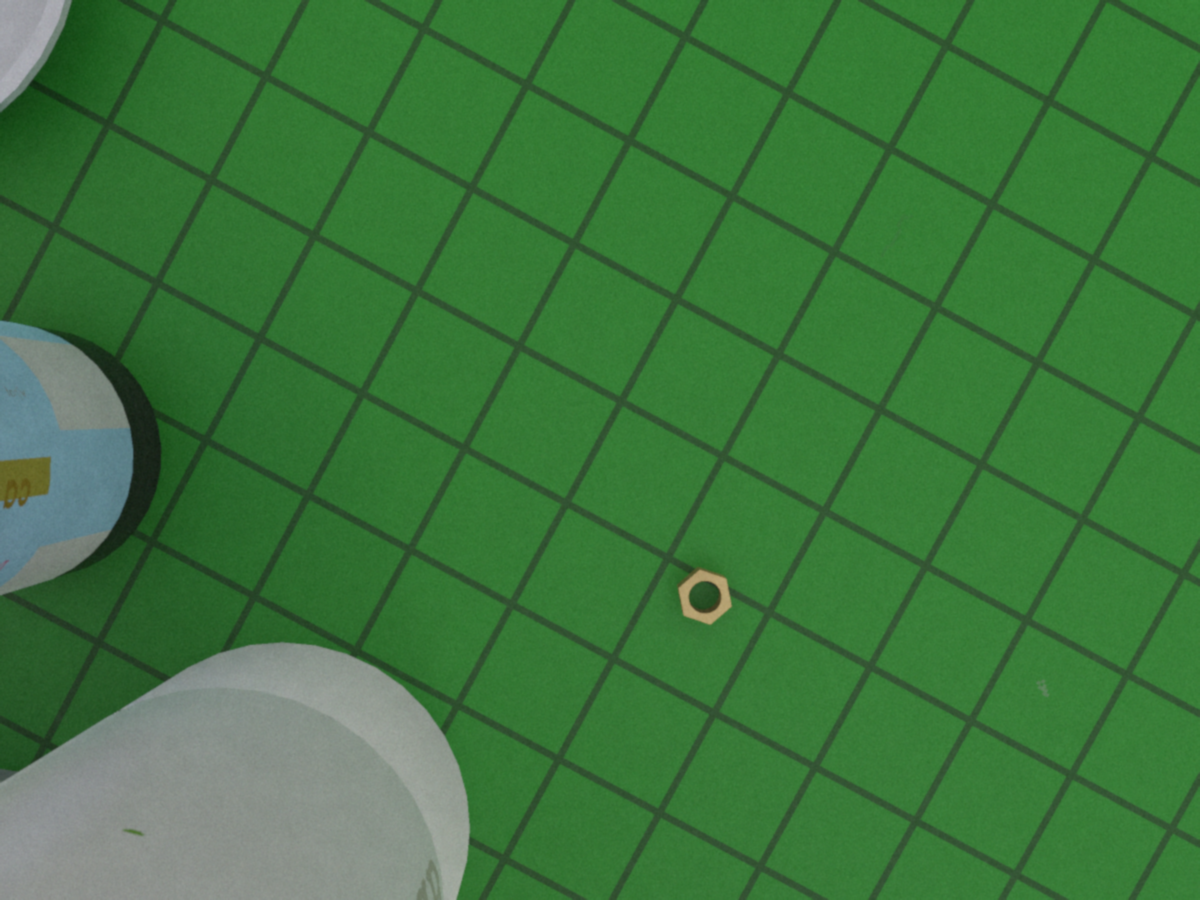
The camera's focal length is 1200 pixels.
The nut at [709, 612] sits 0.239 metres from the camera.
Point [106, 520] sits 0.222 metres from the camera.
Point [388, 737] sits 0.214 metres from the camera.
